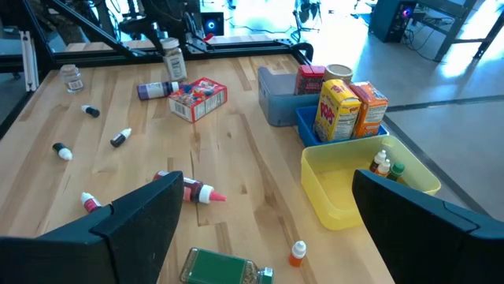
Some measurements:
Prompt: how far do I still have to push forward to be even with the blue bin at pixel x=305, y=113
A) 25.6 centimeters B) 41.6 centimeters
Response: B

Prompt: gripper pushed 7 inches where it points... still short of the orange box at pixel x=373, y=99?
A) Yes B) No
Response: A

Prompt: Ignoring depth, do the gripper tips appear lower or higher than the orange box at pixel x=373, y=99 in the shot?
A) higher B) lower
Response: B

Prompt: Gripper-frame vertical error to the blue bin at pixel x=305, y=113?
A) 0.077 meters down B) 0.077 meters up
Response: A

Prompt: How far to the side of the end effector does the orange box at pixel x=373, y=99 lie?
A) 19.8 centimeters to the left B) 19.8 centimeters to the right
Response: B

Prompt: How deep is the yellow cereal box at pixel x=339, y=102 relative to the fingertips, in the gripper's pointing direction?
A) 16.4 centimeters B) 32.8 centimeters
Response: B

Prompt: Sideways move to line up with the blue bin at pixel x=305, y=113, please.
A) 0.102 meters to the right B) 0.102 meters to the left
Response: A

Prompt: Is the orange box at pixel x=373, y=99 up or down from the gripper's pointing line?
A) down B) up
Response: A

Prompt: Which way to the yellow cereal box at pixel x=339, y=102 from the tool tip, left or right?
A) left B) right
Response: B

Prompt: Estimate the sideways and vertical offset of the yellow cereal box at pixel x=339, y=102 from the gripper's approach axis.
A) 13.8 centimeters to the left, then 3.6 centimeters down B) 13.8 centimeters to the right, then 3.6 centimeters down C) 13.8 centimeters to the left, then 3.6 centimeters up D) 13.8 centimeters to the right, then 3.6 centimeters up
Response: B

